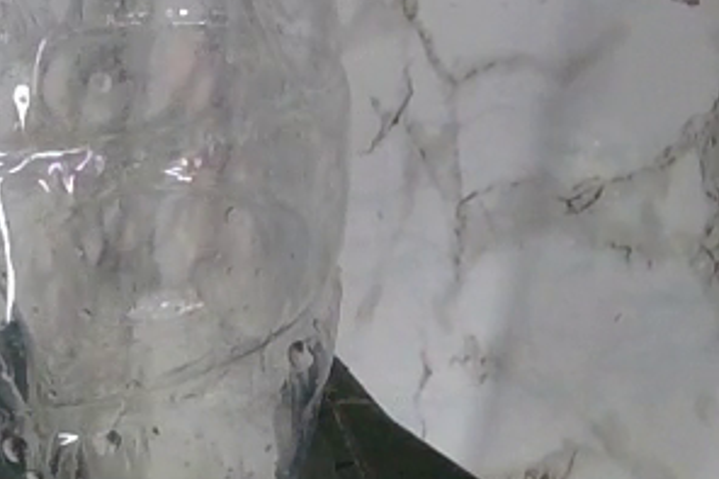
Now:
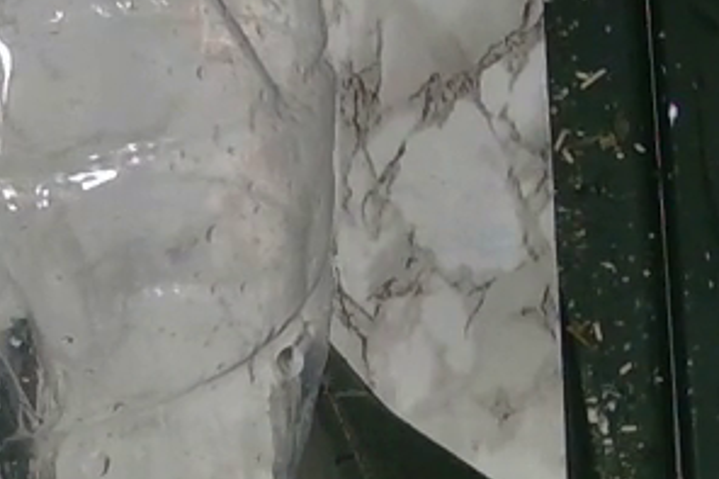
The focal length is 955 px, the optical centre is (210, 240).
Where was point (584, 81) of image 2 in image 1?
out of view
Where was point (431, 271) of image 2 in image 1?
out of view
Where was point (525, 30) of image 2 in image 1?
out of view
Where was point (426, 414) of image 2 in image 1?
out of view
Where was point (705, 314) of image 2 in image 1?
out of view
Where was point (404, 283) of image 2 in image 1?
out of view
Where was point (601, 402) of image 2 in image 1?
out of view
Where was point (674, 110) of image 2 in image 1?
out of view
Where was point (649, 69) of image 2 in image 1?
out of view
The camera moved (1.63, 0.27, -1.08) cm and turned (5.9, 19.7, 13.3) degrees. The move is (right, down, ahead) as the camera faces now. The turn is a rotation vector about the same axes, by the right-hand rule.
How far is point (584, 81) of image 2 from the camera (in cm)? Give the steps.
In image 1: out of view, so can't triangulate
Estimated depth ≈ 32.8 cm
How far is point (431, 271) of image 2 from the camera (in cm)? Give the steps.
In image 1: out of view, so can't triangulate
Estimated depth ≈ 31.5 cm
